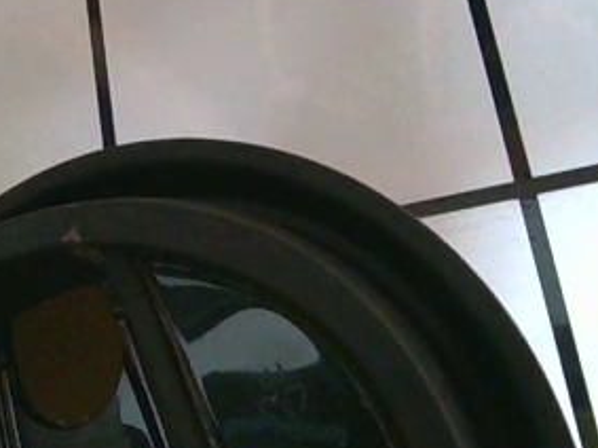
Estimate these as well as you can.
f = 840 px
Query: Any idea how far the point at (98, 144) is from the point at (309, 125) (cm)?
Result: 5.9
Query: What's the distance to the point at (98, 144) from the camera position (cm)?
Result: 22.3
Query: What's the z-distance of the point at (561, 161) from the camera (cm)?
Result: 19.8
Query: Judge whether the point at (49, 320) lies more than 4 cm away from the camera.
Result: yes
